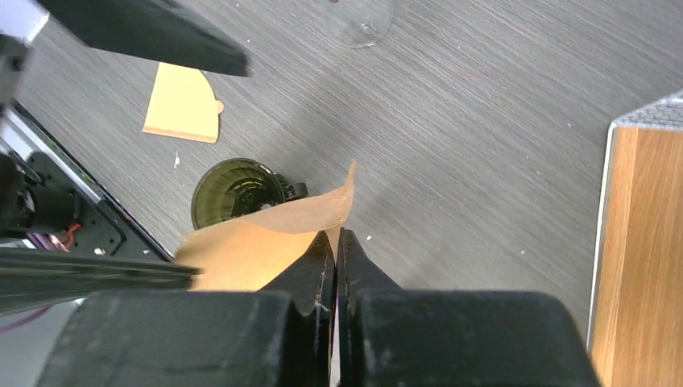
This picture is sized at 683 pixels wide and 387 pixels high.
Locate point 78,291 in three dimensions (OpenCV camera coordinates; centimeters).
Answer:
(-8.2, 3.0, 10.6)

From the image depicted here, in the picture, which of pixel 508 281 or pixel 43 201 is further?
pixel 43 201

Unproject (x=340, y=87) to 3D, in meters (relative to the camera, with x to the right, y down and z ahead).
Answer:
(-0.004, -0.135, 0.440)

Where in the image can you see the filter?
(250, 242)

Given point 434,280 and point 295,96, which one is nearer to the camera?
point 434,280

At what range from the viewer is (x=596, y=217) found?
379 mm

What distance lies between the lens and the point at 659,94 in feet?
1.240

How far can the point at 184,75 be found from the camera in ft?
1.570

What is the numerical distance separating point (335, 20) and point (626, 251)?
1.402 ft

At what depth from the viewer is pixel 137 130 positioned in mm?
486

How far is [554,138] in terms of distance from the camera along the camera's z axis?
39.3cm

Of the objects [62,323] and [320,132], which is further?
[62,323]

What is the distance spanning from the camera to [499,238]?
1.296 feet

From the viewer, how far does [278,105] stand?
453 millimetres

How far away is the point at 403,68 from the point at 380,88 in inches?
1.45

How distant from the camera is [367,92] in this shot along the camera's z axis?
434mm

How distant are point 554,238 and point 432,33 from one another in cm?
28.0

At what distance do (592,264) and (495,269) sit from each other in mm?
101
